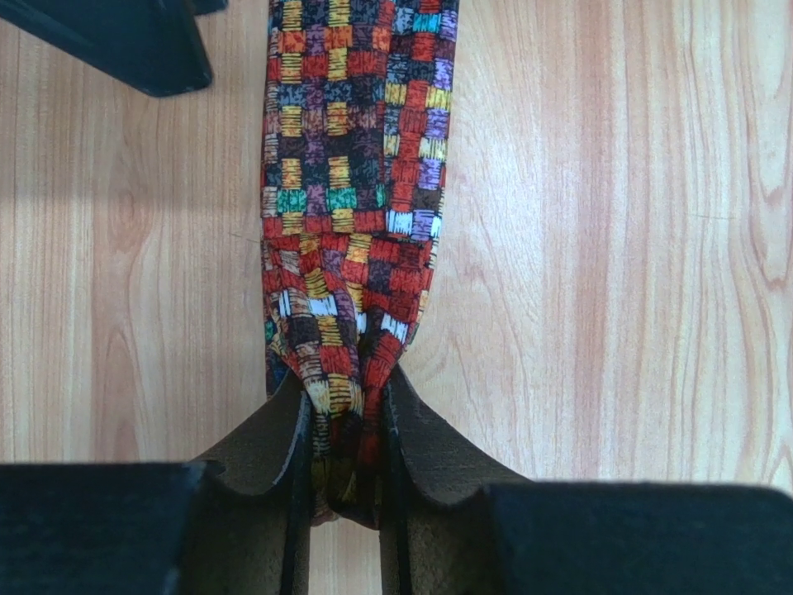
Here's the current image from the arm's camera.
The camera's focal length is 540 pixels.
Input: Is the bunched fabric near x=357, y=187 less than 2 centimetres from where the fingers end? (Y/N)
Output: N
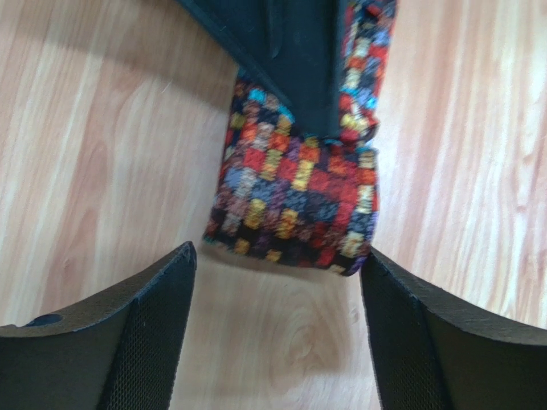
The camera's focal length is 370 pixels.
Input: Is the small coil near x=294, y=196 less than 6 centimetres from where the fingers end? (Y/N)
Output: Y
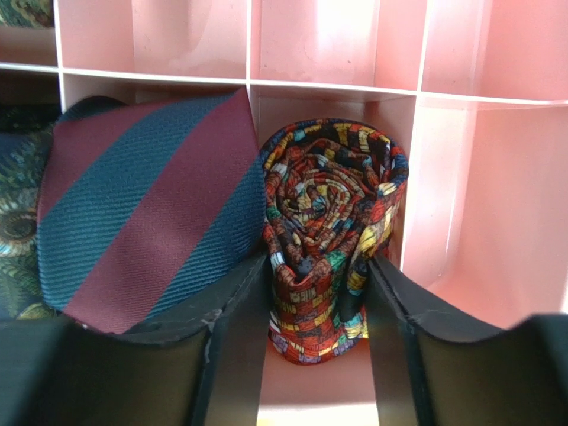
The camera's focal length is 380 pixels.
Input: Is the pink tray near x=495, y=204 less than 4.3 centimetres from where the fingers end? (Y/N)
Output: N
